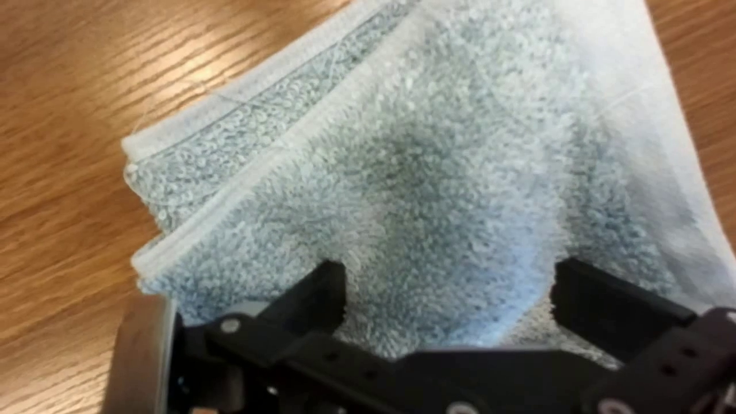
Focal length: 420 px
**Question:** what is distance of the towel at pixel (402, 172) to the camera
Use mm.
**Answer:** Maybe 144 millimetres.

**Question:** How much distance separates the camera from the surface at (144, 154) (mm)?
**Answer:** Close to 147 millimetres.

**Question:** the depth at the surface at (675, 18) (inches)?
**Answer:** Looks like 5.4 inches.

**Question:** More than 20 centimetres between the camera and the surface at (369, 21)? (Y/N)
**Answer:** N

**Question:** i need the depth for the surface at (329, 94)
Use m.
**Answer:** Its depth is about 0.142 metres.

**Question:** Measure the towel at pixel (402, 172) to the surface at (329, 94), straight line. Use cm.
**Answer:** Around 3.6 centimetres, point to point.

